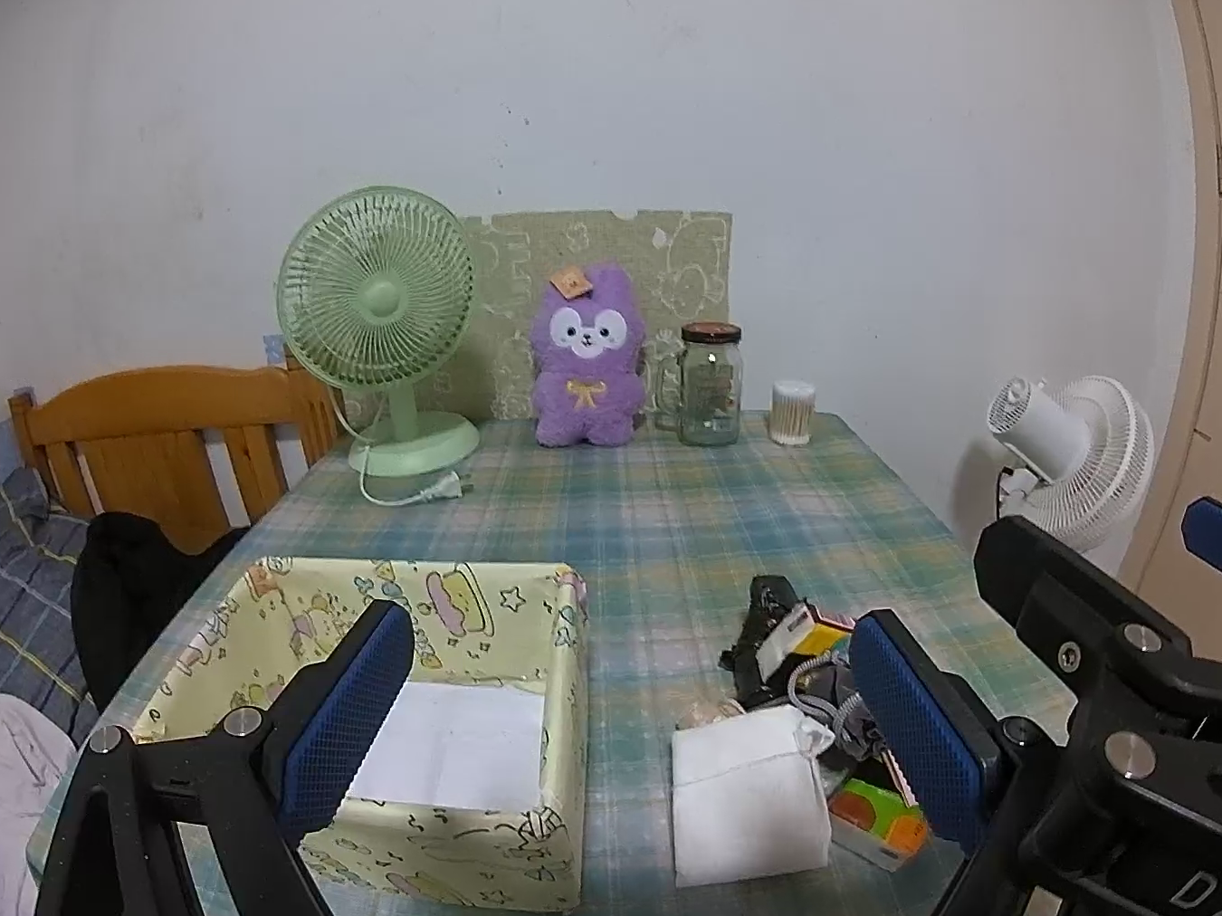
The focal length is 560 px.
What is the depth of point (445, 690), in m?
0.30
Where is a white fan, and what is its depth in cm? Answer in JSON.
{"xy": [1082, 440], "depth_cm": 61.2}
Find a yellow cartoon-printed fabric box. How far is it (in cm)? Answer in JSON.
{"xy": [488, 624], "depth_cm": 29.1}
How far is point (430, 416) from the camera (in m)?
0.73
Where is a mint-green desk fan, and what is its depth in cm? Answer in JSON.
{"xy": [377, 276], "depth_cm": 49.1}
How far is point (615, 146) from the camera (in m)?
0.64
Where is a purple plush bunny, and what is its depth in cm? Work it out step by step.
Location: (588, 391)
Opposite edges: (536, 355), (637, 353)
Size in the image = sqrt((637 - 536)^2 + (355 - 353)^2) = 101 px
Physical size: about 12.5 cm
Distance = focal length * physical size / size in the image = 560 * 12.5 / 101 = 69.3 cm
